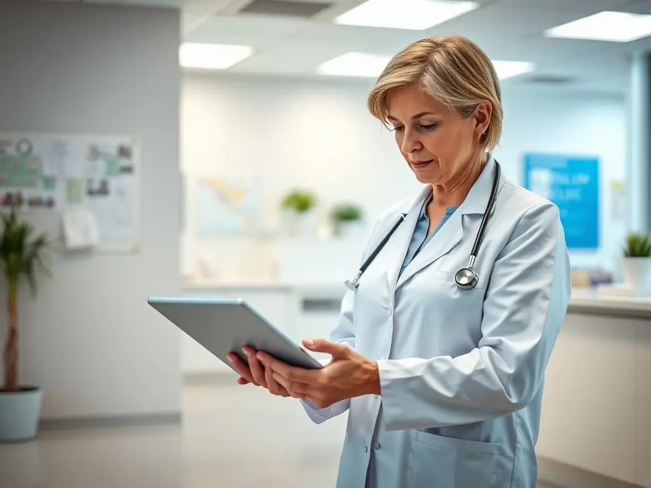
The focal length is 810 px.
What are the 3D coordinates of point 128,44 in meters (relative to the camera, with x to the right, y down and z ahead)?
(-1.44, -1.46, 5.96)

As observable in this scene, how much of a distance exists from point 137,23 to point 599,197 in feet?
19.8

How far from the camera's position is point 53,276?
5820 mm

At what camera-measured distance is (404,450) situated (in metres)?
1.65

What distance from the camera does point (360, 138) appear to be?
8.86 m

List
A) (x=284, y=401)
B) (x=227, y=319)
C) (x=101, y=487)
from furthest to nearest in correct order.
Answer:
(x=284, y=401)
(x=101, y=487)
(x=227, y=319)

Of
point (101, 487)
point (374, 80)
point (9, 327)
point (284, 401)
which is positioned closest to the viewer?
point (101, 487)

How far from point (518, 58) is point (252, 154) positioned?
2845 millimetres

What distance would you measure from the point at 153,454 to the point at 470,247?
150 inches

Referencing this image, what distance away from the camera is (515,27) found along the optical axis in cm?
640

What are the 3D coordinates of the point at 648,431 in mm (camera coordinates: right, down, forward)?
(1545, 898, 3887)

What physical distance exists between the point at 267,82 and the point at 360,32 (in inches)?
87.2

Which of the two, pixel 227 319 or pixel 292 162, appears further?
pixel 292 162

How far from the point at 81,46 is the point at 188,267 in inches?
117

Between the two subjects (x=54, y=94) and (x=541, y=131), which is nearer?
(x=54, y=94)

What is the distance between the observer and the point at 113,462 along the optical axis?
15.6ft

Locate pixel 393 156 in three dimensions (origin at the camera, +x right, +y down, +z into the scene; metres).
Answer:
(0.75, -0.96, 8.96)

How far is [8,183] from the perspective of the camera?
227 inches

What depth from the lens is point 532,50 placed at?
7258mm

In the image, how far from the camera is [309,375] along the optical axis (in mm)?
1492

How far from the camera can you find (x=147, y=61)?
6.01 metres

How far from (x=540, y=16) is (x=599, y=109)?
3970 mm

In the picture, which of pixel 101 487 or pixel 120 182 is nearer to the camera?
pixel 101 487
